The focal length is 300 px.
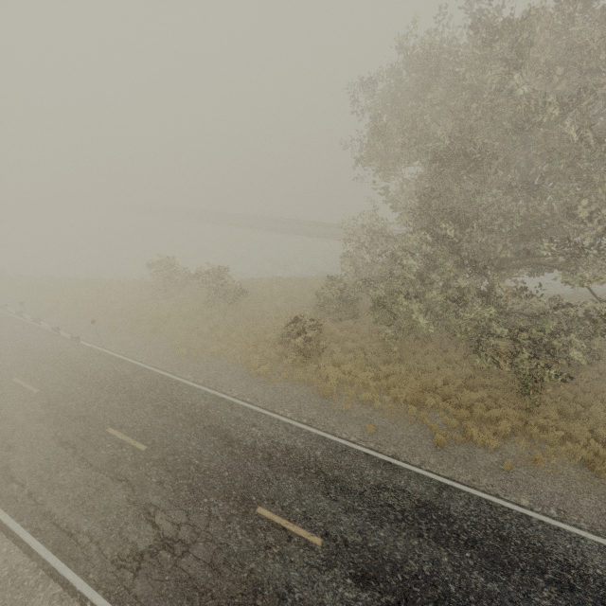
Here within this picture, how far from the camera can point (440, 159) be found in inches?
424

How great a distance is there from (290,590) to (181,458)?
18.7 feet

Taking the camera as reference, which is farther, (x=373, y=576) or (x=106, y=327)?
(x=106, y=327)

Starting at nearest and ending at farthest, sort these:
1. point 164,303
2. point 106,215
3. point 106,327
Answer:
1. point 106,327
2. point 164,303
3. point 106,215

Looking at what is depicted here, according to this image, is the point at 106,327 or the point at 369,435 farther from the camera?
the point at 106,327

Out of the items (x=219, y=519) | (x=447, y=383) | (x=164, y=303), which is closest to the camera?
(x=219, y=519)

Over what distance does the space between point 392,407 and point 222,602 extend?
358 inches

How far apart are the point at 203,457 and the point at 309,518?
14.8ft

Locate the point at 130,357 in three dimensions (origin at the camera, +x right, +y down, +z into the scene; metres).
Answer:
(-9.89, 3.12, 17.34)

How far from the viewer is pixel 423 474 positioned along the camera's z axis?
427 inches

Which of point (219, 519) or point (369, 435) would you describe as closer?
point (219, 519)

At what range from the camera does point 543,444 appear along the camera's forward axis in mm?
12094

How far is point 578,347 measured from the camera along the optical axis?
1410 centimetres

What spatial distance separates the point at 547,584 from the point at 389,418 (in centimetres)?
639

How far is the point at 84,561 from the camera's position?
871 centimetres

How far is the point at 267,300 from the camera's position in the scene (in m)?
22.9

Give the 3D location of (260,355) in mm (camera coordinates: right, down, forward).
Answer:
(-2414, 3011, 17359)

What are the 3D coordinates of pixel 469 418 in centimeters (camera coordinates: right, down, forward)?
(727, 507, 1325)

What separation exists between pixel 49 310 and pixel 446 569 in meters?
27.8

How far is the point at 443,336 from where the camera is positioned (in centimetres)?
1852

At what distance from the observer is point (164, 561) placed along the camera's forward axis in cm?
866
